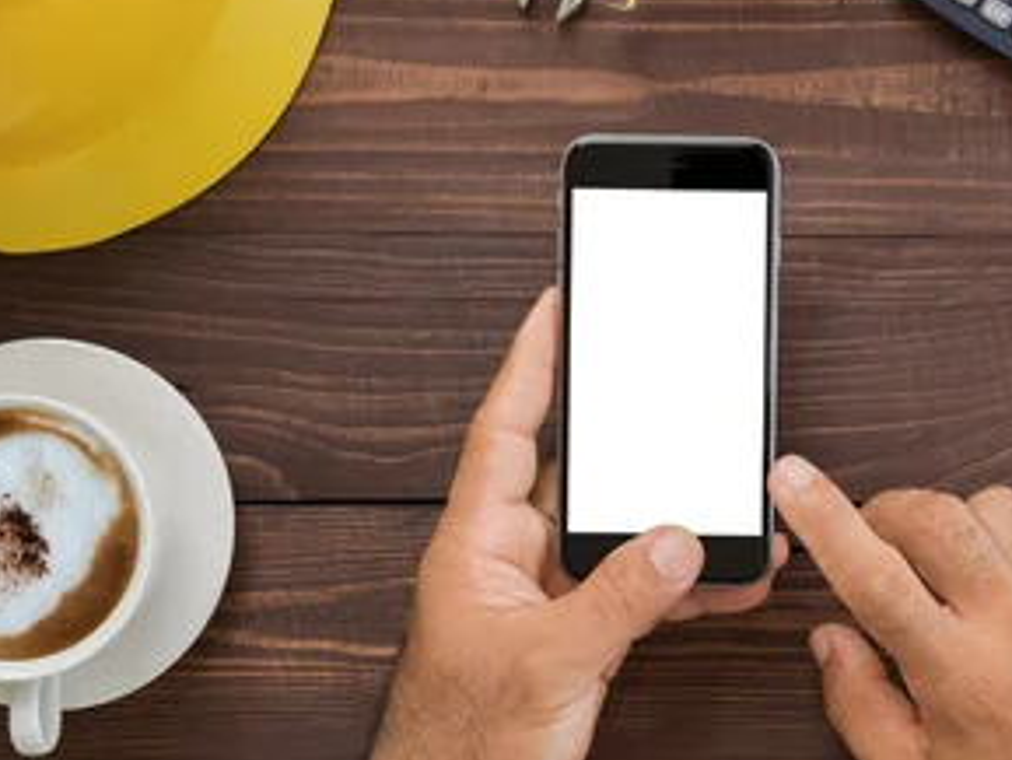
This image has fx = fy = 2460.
Estimate depth: the white saucer at 162,474. In m, please.
That's 0.849 m.

what depth is the smartphone at 667,348 at
In m, please.
0.819 m, roughly.

Find the distance between the spot at 488,176 and the camera. In m, please.
The spot at 488,176 sits about 0.860 m away.

Is the spot at 285,453 at less than 1 m from the camera? (Y/N)
Y

Any idea how far the smartphone at 667,348 is from the white saucer at 162,474? In m, please.
Close to 0.182 m.

Estimate the camera's range to the spot at 730,495. In m, please.
Maybe 0.821 m.

What distance is there between the spot at 488,176 and the spot at 285,453? In m, please.
It comes to 0.121 m.

